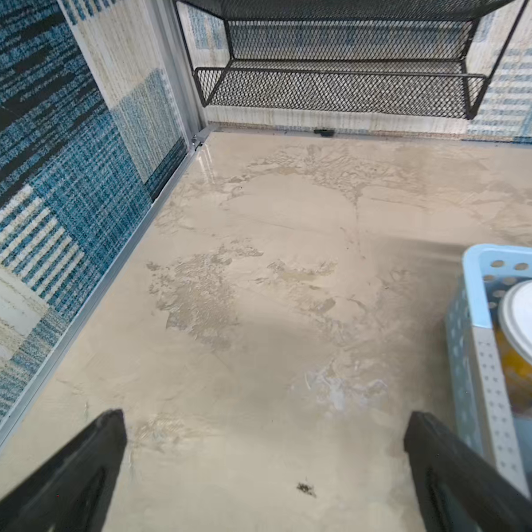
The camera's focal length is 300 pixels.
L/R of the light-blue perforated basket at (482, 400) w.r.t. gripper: right
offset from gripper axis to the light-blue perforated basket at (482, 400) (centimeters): right by 11; down by 5
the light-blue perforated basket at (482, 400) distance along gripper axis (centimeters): 5
